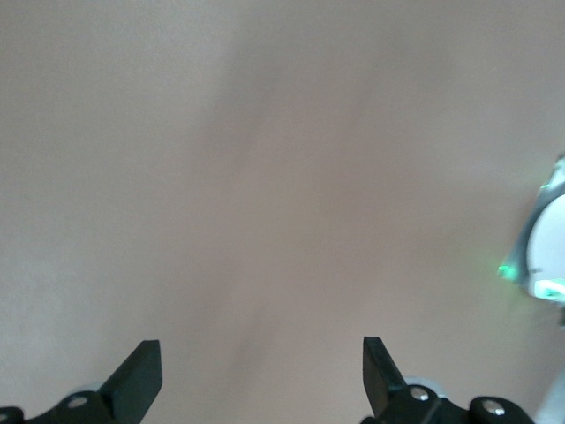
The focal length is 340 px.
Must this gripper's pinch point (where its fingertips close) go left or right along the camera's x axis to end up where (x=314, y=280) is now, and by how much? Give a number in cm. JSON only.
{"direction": "right", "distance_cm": 4.3}

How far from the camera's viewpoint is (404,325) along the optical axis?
1.432ft

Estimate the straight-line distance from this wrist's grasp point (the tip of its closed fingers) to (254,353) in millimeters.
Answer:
222

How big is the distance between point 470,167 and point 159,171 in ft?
1.20

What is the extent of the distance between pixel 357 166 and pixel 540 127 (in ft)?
0.95

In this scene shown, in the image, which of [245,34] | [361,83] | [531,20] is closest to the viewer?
[245,34]

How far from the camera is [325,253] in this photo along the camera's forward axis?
1.231ft

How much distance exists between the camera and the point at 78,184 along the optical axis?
28.0 cm

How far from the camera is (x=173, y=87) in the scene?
0.29 meters

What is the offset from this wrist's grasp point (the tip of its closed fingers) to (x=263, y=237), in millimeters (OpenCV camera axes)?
(-12, -41, 182)

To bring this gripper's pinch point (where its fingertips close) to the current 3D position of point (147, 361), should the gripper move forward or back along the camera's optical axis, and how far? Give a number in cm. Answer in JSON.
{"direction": "back", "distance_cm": 2.8}

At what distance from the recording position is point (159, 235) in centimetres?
31.0

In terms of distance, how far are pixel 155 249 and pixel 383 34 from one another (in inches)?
12.28

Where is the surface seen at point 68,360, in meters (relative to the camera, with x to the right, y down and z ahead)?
(-0.193, 0.129, 0.302)

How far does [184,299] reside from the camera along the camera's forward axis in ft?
1.08

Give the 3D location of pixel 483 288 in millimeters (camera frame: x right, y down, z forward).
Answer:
(278, 102, 477)

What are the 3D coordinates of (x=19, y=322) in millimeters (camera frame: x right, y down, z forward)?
(-222, 89, 284)

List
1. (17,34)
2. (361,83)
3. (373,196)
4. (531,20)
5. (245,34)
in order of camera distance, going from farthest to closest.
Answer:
(531,20)
(373,196)
(361,83)
(245,34)
(17,34)

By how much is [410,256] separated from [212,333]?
249 millimetres

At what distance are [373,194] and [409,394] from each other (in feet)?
0.97

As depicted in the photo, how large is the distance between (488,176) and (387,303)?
212 mm

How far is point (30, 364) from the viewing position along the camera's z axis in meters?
0.29

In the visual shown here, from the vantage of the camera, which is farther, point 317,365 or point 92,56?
point 317,365

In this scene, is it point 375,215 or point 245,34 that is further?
point 375,215

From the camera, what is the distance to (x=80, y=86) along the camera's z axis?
268mm

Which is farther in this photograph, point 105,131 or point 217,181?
point 217,181

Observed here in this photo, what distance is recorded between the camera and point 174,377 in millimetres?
340
